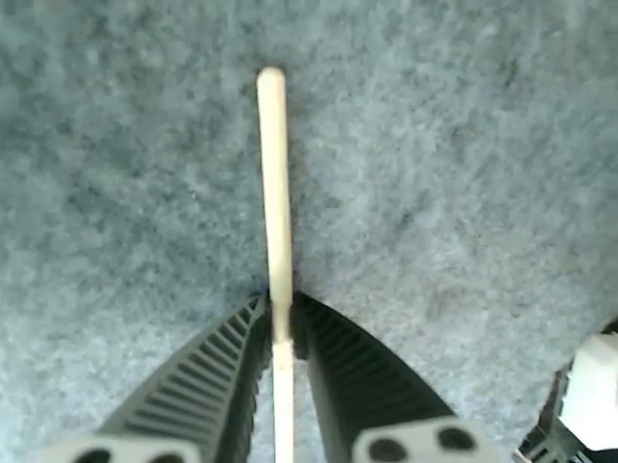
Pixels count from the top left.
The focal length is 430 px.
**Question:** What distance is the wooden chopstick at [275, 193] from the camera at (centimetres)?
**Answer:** 10.6 cm or so.

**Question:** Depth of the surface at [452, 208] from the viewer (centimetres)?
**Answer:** Roughly 12.6 cm.

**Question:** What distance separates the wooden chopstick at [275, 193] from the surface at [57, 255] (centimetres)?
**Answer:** Close to 5.2 cm.

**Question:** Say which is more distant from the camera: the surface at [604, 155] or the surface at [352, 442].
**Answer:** The surface at [604, 155] is further away.

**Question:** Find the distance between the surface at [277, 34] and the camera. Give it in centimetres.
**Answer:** Its depth is about 9.1 cm.

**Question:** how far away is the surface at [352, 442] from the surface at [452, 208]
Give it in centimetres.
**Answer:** About 7.5 cm apart.

